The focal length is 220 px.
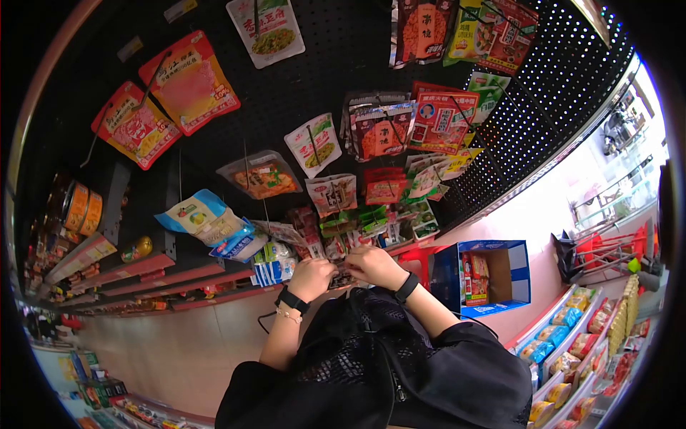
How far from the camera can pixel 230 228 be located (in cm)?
46.2

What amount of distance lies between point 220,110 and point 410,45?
334mm

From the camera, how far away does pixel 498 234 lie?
4.183 ft

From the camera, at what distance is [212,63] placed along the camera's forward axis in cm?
21.5

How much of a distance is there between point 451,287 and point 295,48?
2.422 feet

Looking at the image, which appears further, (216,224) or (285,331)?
(216,224)

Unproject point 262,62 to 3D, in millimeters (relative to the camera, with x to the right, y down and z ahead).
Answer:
(-141, -281, 320)

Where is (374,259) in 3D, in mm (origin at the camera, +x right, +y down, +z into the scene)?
(66, 82, 399)

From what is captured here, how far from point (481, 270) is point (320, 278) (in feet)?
2.371

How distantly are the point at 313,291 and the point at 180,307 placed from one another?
1457 millimetres

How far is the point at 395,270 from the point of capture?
1.282ft

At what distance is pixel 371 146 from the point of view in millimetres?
472

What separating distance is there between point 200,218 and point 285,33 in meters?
0.397

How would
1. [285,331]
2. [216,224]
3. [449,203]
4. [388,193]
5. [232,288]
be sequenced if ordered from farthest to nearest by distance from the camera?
1. [449,203]
2. [232,288]
3. [388,193]
4. [216,224]
5. [285,331]

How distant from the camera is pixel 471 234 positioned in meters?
1.264

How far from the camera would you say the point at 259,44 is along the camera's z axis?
28.6 centimetres

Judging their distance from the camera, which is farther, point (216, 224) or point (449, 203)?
point (449, 203)

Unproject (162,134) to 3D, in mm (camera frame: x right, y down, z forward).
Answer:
(-310, -140, 274)

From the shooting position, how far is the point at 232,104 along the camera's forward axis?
29.9cm

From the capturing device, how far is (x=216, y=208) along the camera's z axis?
1.303 feet

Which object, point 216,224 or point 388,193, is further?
point 388,193

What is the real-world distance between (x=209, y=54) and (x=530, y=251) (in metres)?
2.098

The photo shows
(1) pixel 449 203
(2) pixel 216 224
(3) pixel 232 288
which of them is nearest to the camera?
(2) pixel 216 224
